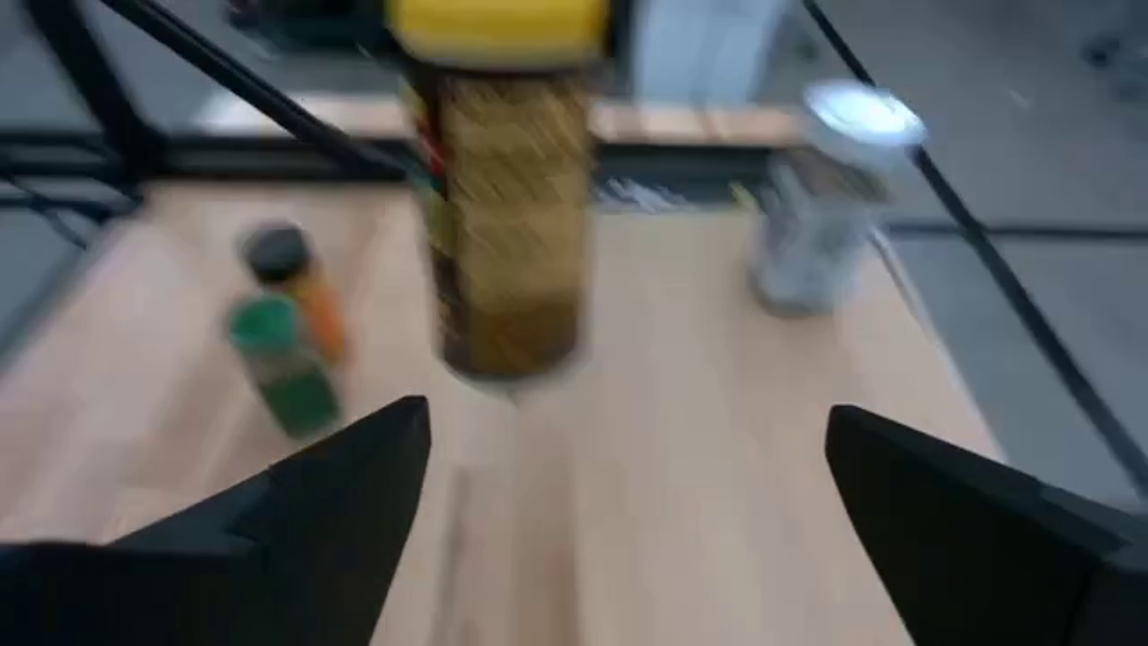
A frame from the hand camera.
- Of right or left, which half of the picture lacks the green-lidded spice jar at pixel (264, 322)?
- right
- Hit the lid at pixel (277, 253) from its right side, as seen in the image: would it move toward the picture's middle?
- no
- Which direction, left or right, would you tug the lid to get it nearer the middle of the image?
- right
